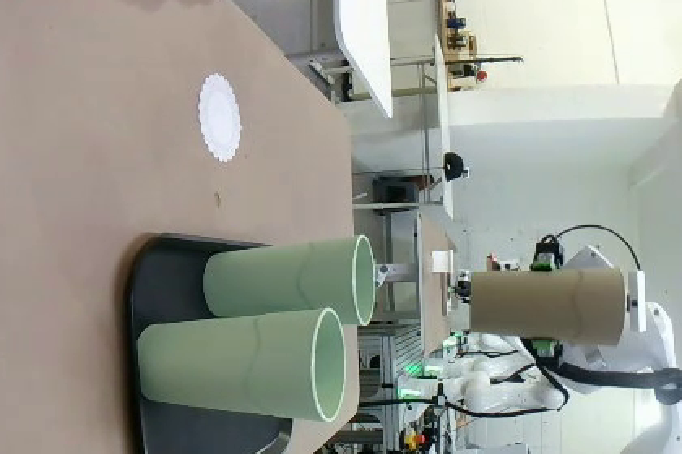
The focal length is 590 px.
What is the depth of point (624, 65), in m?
3.879
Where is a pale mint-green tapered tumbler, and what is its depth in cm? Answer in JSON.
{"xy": [278, 362], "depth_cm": 40.7}
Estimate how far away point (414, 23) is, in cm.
412.5
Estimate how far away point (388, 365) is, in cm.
253.1
